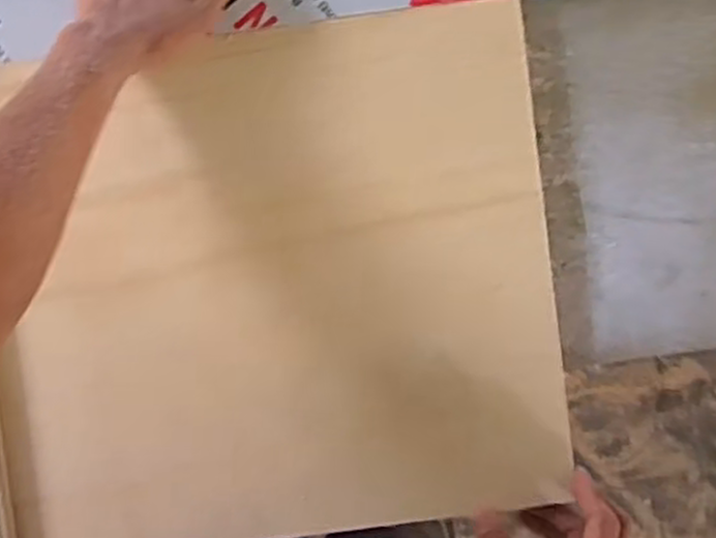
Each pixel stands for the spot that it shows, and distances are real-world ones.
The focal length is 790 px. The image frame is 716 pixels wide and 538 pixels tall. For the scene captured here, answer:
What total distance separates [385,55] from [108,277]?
255 mm

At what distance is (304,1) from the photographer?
569mm

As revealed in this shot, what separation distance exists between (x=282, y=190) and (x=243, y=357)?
12.6 centimetres

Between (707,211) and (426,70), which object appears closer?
(426,70)

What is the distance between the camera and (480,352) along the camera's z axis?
1.950ft

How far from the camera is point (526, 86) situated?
59.5 centimetres

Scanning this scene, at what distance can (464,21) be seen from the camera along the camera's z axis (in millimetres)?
582

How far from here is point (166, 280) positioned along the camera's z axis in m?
0.56

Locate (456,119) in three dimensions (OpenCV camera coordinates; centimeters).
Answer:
(6.7, -10.7, 58.0)

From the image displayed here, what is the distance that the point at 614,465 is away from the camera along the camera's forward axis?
1.45m

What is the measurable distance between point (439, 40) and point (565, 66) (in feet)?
0.34

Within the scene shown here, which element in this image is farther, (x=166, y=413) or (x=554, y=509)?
(x=554, y=509)

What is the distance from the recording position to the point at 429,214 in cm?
58.3

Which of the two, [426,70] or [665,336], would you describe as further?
[665,336]

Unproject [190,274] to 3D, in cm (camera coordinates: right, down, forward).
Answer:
(-12.4, 0.4, 56.2)

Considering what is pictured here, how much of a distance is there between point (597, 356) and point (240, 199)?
0.29m

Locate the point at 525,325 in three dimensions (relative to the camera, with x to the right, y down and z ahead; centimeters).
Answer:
(11.7, 4.1, 60.1)

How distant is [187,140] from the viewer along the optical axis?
0.54m

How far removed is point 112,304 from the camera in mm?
548

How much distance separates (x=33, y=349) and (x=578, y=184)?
422mm

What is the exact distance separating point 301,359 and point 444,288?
11.6 cm
